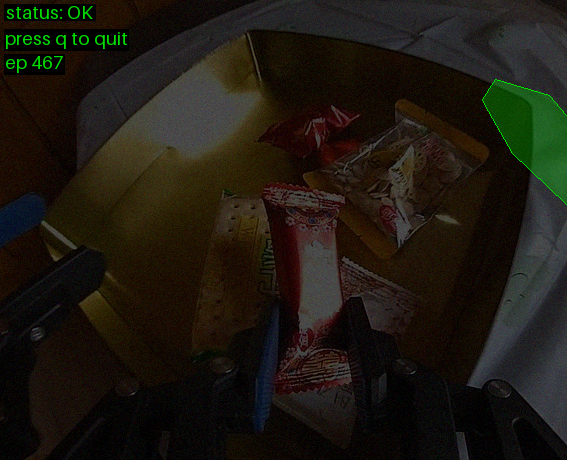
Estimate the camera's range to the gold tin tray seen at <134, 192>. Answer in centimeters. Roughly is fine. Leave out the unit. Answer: 25
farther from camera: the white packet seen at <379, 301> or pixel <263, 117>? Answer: pixel <263, 117>
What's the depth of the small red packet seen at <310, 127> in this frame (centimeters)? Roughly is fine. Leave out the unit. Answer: 21
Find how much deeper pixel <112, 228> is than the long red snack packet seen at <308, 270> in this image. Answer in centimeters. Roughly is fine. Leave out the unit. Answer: 12
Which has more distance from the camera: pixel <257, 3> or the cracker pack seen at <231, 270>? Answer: pixel <257, 3>
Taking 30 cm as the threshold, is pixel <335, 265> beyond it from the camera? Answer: no
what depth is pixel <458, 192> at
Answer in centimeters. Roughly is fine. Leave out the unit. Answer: 19
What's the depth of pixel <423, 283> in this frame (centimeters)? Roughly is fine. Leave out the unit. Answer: 17
